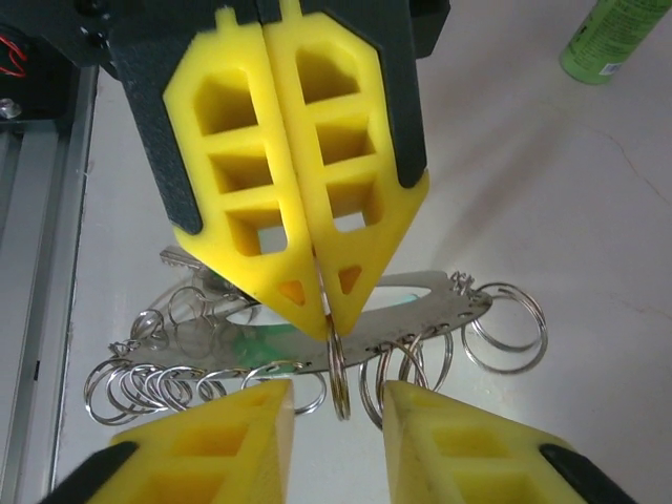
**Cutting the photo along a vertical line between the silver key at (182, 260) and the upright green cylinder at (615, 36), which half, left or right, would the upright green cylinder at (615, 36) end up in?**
right

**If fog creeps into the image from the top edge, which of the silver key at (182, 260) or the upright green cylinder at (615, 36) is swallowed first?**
the upright green cylinder

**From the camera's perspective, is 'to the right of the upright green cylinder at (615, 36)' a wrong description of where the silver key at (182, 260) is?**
yes

